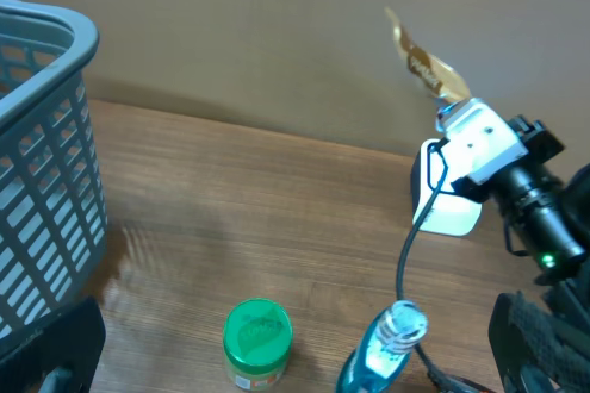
Operator: Relative to where the hand is now, is the grey basket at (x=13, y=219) left or right?
Robot: left
Operator: What is the depth gap between the gripper fingertips and the grey basket, along the approach direction only?
Robot: ~0.181 m
